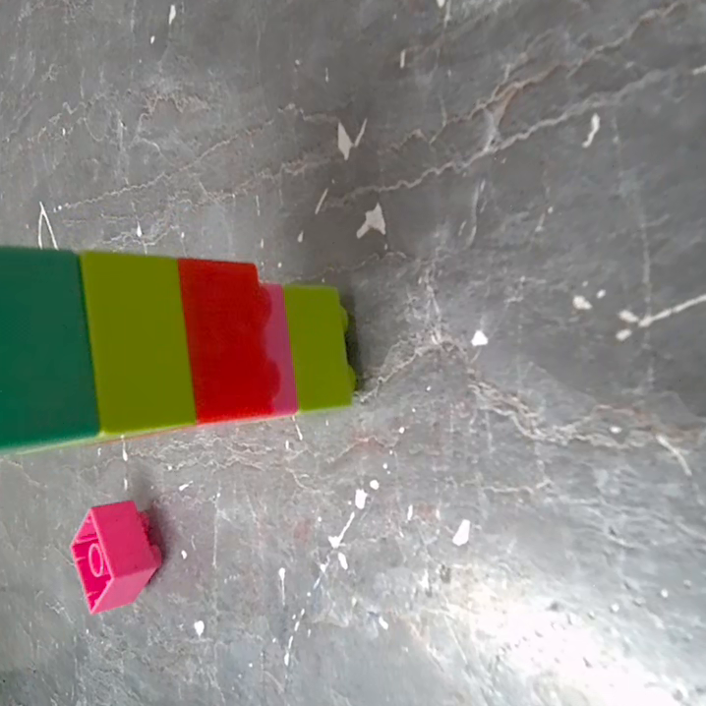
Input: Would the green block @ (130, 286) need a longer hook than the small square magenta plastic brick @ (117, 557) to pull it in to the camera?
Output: no
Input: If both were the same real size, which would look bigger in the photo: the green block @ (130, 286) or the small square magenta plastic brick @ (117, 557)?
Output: the green block
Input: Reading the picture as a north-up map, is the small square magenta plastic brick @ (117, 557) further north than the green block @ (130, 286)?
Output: no
